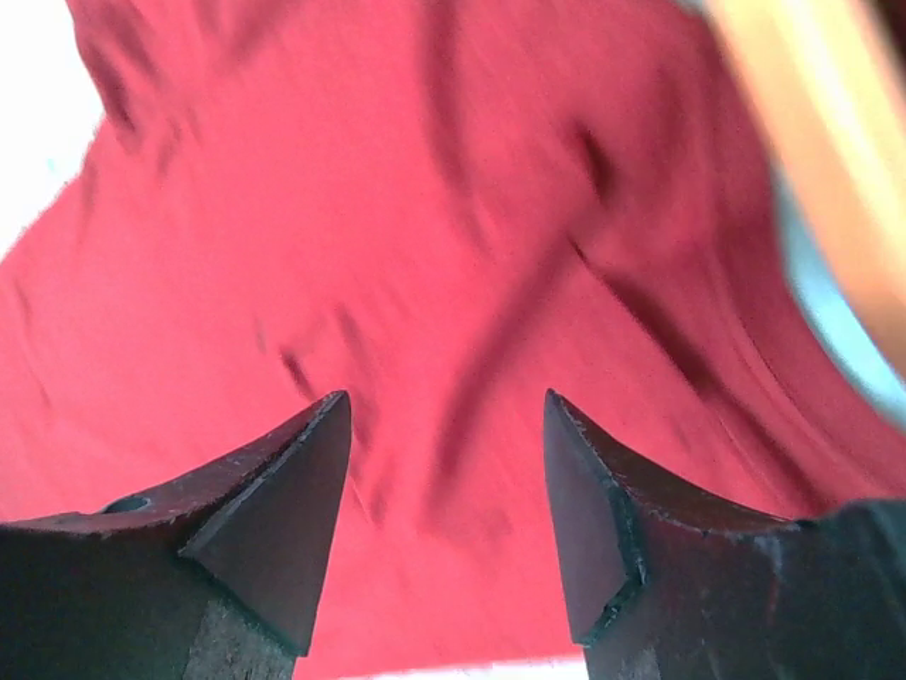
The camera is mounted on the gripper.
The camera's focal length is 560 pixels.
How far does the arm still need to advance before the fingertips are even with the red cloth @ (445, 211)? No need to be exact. ~119 mm
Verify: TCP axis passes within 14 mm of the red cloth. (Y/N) N
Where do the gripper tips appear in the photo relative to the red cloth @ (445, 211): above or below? below
